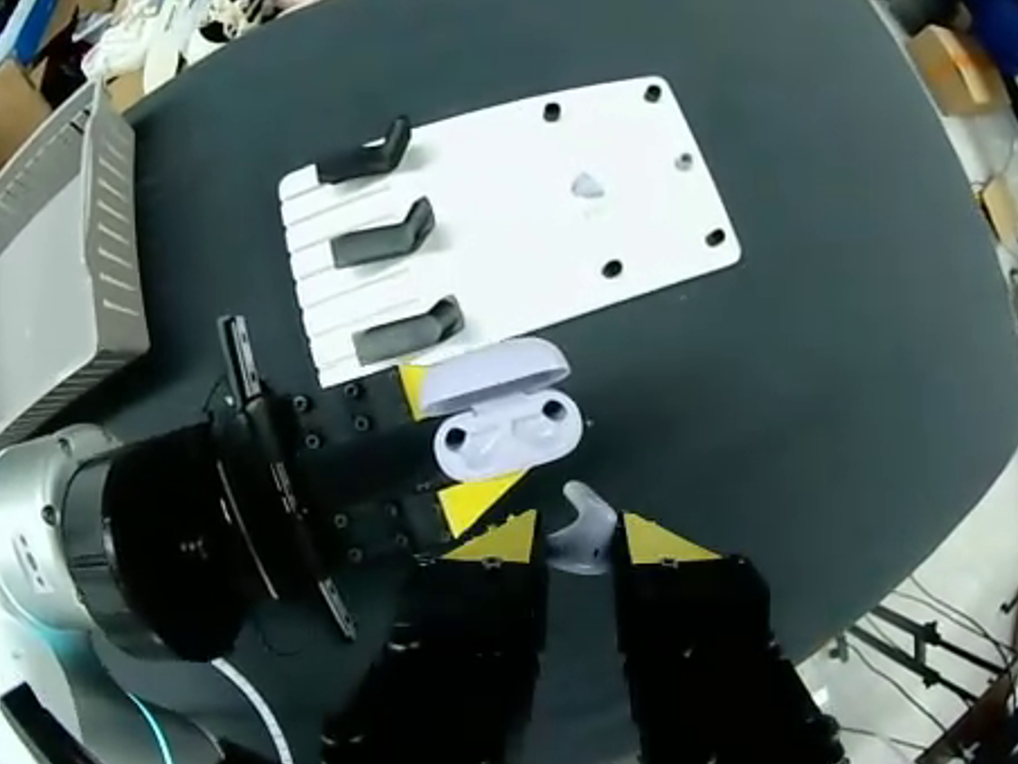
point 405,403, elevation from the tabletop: 14.2 cm
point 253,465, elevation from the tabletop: 14.7 cm
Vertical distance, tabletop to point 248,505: 14.7 cm
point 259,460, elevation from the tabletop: 14.6 cm
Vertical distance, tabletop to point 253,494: 14.7 cm
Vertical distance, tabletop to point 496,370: 16.1 cm
